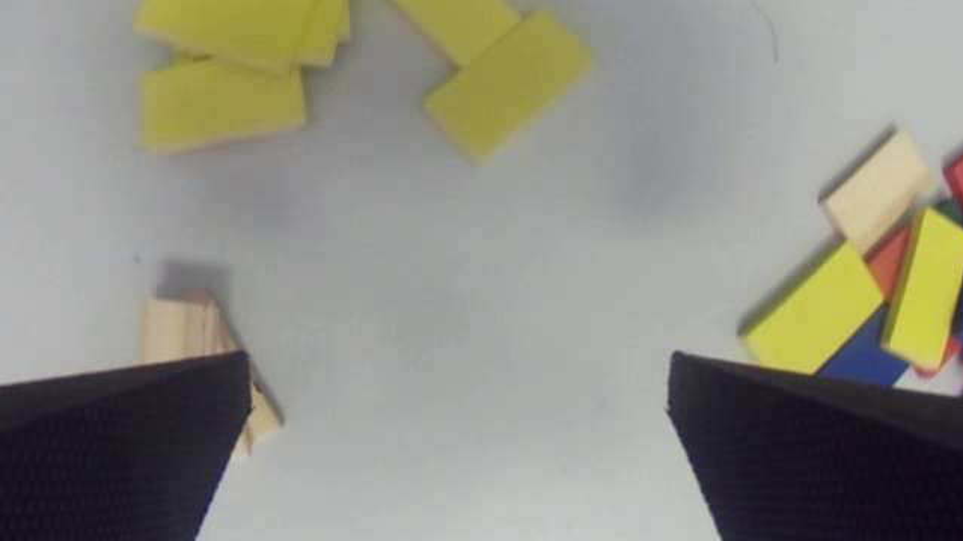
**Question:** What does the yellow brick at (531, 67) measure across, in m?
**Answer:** Something like 0.021 m.

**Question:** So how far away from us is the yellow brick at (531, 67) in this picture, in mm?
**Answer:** The yellow brick at (531, 67) sits about 173 mm away.

